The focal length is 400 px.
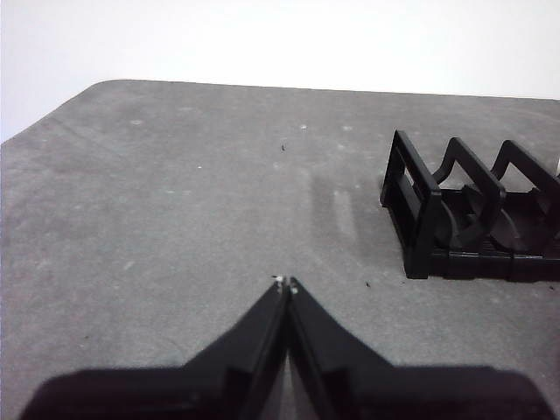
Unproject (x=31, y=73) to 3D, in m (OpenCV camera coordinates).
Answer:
(-0.470, -0.253, 0.736)

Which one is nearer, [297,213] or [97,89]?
[297,213]

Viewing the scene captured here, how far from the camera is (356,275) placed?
31.5cm

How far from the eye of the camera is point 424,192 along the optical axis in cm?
28.8

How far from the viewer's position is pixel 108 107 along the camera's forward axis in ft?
1.99

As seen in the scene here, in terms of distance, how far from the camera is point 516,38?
0.72 metres

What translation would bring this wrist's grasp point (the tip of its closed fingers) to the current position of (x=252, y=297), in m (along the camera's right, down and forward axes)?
(-0.025, 0.036, 0.154)

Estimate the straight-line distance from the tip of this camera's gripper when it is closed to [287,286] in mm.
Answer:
9

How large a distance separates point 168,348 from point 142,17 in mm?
639

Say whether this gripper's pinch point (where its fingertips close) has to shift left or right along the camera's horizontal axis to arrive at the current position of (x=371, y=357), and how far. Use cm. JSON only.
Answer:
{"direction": "right", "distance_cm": 1.8}

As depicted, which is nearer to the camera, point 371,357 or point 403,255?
point 371,357

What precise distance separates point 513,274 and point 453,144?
12.8 centimetres

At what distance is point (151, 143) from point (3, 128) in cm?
48.3

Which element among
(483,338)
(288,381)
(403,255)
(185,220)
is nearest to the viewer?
(288,381)

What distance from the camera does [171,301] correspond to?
0.28 metres

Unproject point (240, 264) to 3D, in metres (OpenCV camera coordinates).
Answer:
(-0.037, 0.043, 0.316)

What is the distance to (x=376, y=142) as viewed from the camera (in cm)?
54.8

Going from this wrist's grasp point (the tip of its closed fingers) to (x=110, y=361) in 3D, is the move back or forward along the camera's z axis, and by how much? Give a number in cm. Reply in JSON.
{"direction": "forward", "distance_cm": 10.4}

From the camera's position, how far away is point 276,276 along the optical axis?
0.31 metres

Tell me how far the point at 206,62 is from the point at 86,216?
0.47 m

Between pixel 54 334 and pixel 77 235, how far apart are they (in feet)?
0.35

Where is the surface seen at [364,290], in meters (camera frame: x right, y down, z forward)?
(0.059, 0.060, 0.301)

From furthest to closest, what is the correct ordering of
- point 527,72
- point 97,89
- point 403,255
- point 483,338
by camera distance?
point 527,72, point 97,89, point 403,255, point 483,338

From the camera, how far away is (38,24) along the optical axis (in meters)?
0.69

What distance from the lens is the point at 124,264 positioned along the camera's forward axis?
0.31 meters

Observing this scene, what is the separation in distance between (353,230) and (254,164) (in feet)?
0.53

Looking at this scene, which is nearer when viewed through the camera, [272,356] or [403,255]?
[272,356]
